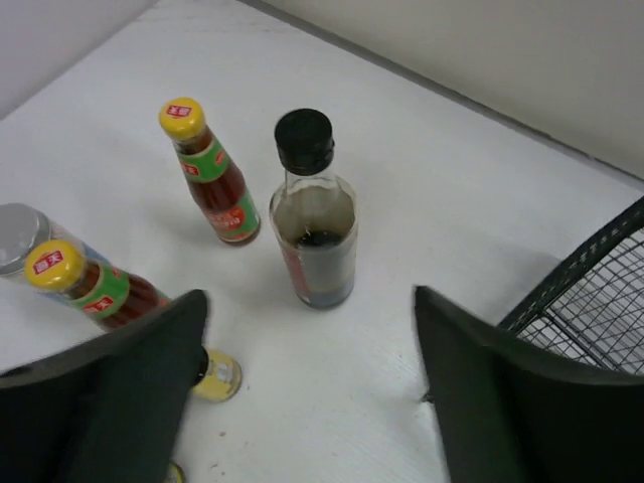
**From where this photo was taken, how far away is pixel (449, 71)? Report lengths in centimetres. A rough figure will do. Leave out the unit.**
53

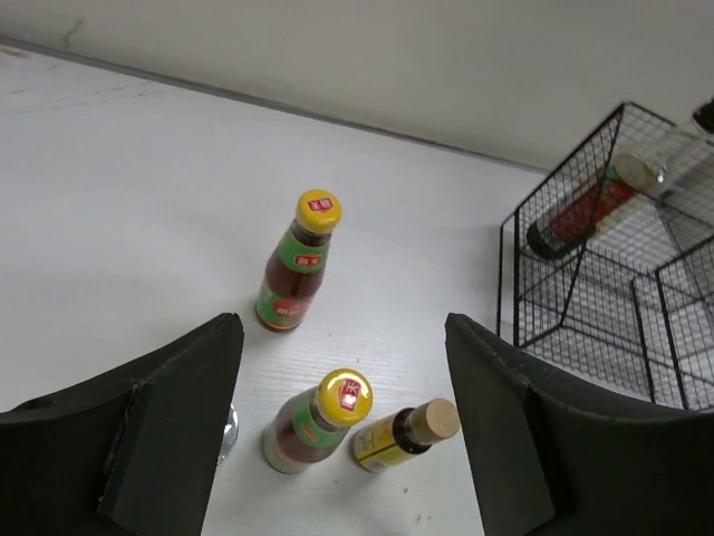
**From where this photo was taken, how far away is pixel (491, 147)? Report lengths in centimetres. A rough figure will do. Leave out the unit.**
74

